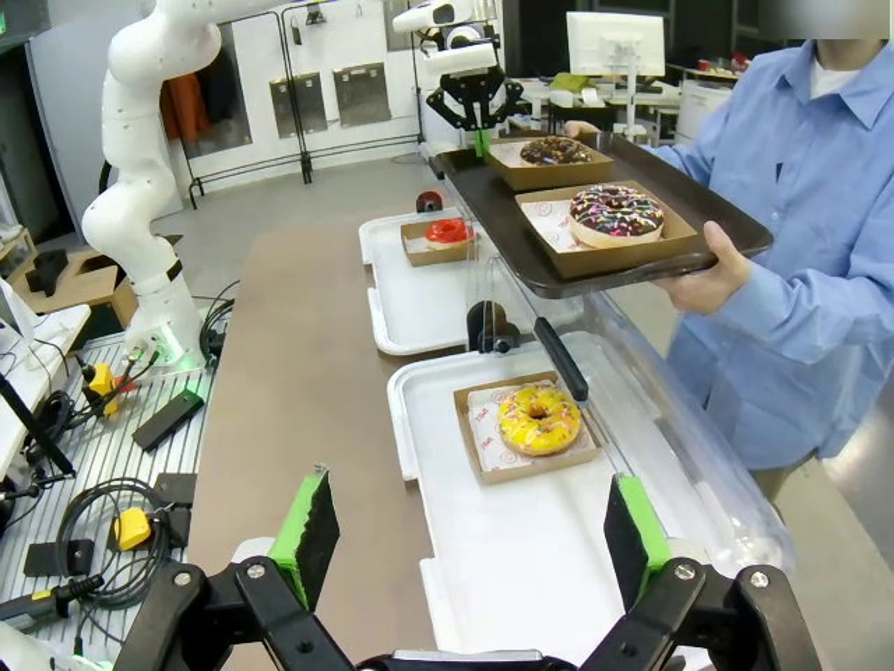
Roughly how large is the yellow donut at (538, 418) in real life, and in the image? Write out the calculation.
Physical span ≈ 9.1 cm
Edge pixels: (499, 420), (580, 420)
Span in pixels = 580 − 499 = 81 px
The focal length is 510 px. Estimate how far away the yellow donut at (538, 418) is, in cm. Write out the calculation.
Distance = focal length × physical span / span in pixels = 510 × 9.1 / 81 = 57.3 cm
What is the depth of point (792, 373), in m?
0.52
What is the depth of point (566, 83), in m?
2.80
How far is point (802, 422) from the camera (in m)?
0.55
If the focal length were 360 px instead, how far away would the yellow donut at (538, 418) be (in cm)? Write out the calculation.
Distance = focal length × physical span / span in pixels = 360 × 9.1 / 81 = 40.4 cm
